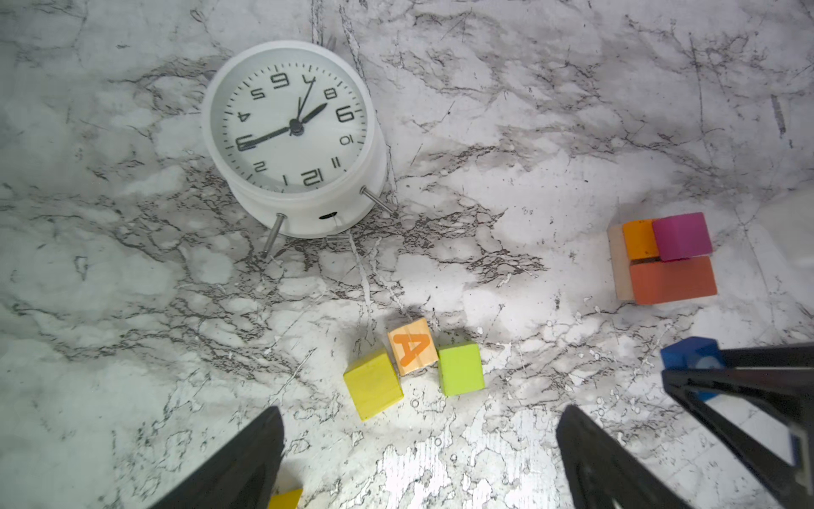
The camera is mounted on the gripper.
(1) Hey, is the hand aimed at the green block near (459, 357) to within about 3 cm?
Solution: nope
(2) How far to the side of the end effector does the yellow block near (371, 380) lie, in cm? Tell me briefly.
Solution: 2.8 cm to the left, approximately.
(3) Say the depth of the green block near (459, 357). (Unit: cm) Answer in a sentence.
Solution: Its depth is about 20.5 cm.
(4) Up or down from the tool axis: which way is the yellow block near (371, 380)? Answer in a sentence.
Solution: You'd move down.
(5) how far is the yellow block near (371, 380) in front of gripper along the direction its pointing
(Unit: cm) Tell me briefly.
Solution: 6.9 cm along the approach axis.
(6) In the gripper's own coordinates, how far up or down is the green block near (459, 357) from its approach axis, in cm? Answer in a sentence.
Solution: The gripper should go 6.2 cm down.
